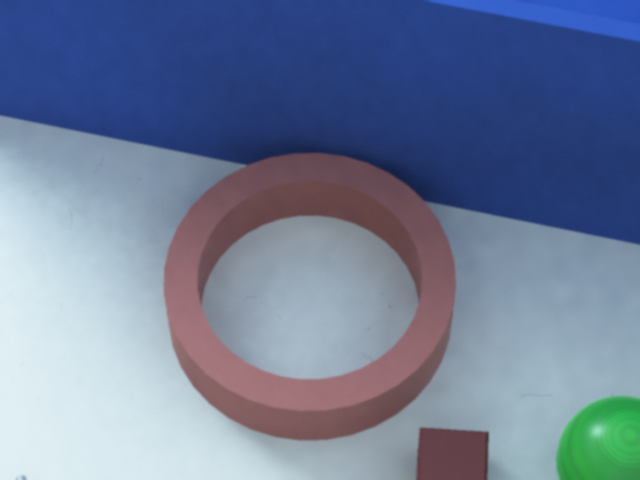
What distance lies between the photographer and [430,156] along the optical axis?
70.7 cm

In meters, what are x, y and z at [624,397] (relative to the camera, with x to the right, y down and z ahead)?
(0.098, 0.051, 0.658)

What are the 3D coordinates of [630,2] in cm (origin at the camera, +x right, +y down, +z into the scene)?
(11.7, -9.0, 77.3)

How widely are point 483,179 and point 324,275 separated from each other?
65 mm

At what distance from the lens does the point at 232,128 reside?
0.72 metres

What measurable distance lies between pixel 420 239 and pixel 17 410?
0.487 ft

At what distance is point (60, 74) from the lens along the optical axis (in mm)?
717

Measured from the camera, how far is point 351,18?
64.7 centimetres

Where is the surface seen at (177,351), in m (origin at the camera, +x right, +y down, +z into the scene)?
(-0.048, 0.038, 0.695)

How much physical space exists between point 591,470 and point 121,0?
21.4 cm

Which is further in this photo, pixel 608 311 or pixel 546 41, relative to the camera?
pixel 608 311

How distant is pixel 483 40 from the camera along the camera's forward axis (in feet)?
2.10

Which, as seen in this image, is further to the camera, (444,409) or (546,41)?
(444,409)

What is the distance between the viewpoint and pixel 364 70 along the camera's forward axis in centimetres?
67.1

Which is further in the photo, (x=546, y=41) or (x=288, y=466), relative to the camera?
(x=288, y=466)

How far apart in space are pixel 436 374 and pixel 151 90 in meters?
0.14

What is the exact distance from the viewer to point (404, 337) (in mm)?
680

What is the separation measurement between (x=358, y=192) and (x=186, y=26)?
0.283 feet

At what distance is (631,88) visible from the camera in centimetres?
64.4

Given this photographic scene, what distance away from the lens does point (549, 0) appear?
2.537ft

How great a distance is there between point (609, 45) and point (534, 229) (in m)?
0.12
